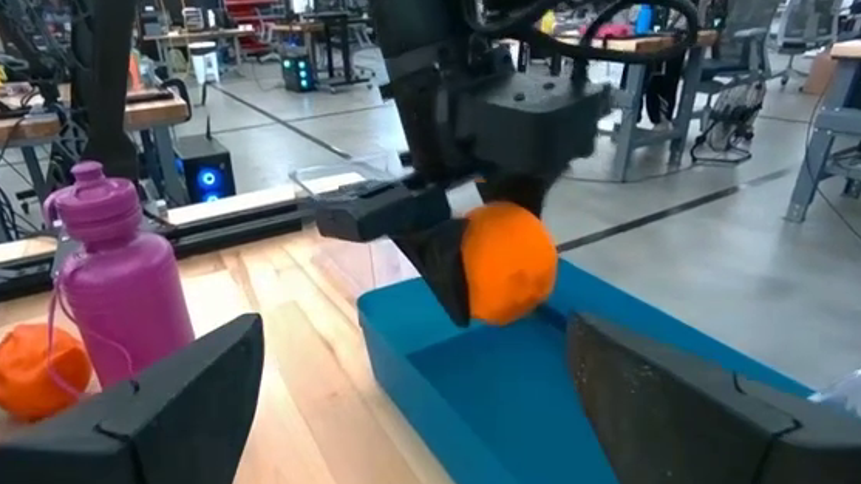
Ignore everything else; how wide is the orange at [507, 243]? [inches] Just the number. 2.2
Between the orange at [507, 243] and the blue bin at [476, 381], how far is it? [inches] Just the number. 5.8
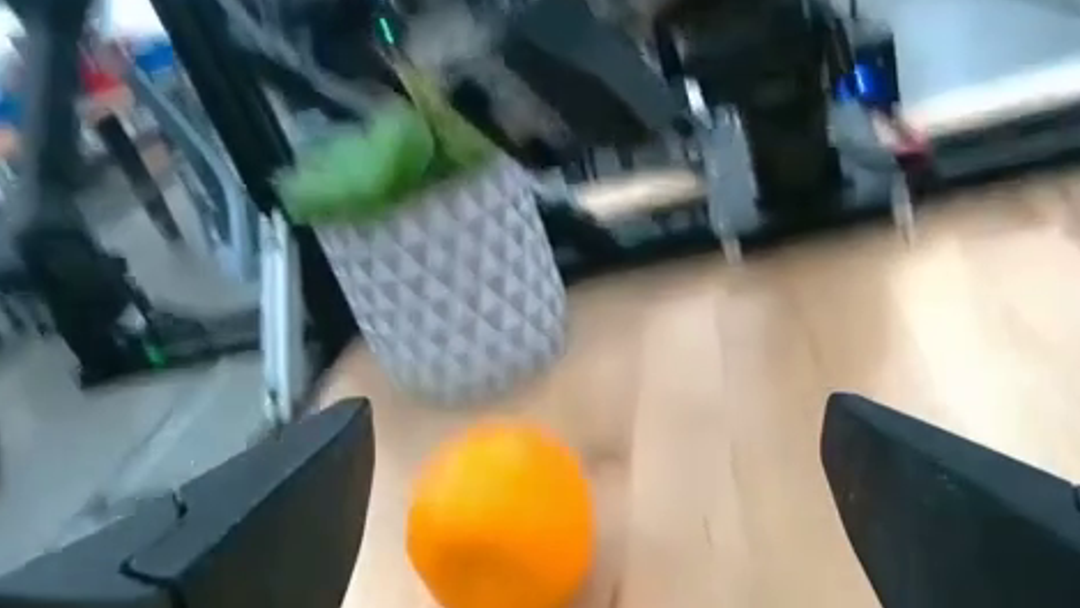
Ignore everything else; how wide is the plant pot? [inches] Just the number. 4.9
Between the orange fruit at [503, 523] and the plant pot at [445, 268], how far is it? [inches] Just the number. 6.9
